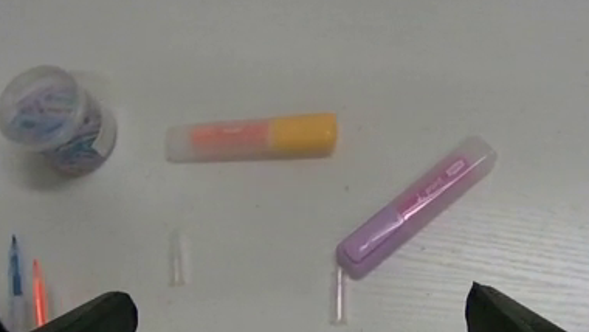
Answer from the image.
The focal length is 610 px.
With respect to the TCP, which is closer, the orange highlighter at (x=292, y=137) or the orange pen at (x=36, y=272)? orange highlighter
How far ahead of the fingertips is the blue pen at (x=19, y=303), measured along the gripper's pointing direction? Report lengths in centimeters. Digits only. 14.0
Tell me how far the end effector's fingertips are from the purple highlighter at (x=470, y=160). Report lengths in centimeters. Digits only. 26.1
In the left-right direction, how far is the blue pen at (x=19, y=303) from the fingers? Report lengths in centimeters. left 19.6
